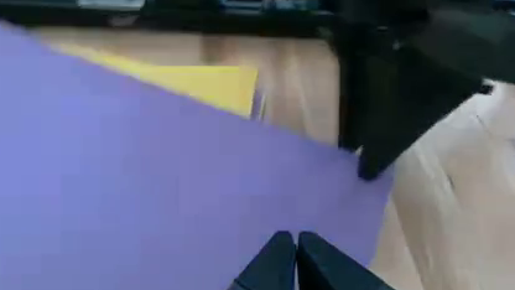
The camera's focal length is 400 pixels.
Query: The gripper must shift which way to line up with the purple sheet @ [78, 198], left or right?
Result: left
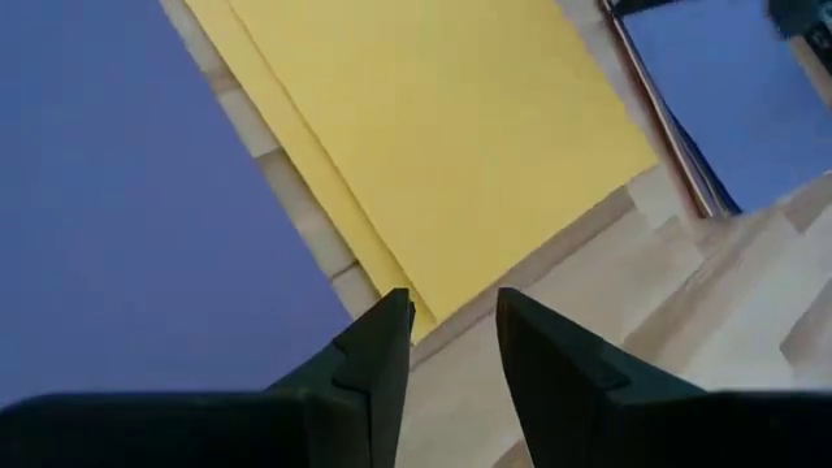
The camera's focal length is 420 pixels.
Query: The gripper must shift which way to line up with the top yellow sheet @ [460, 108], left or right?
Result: right
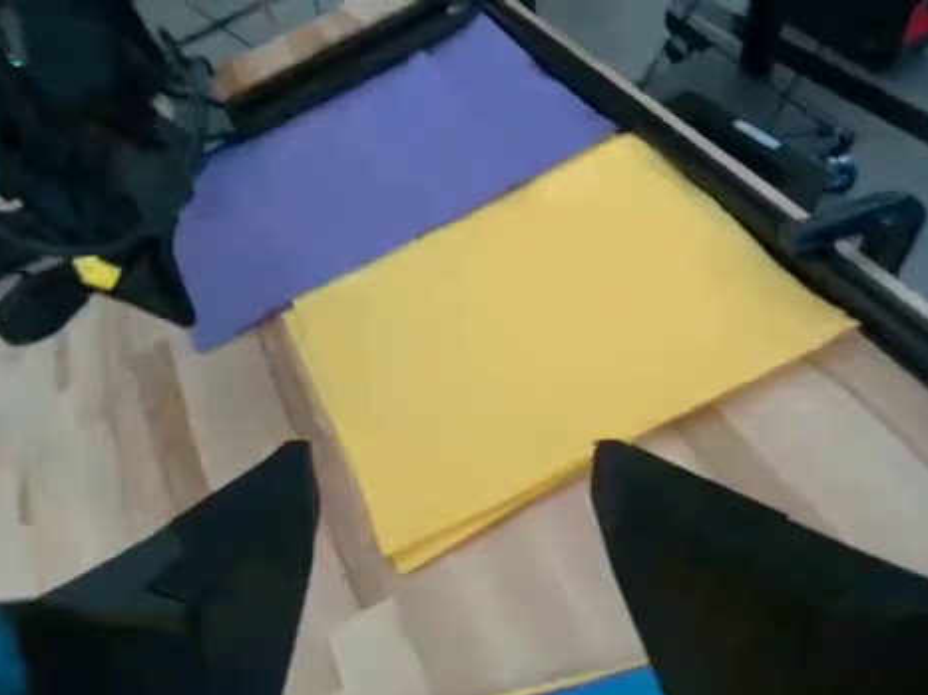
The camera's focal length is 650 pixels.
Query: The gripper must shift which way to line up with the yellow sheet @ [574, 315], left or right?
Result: right
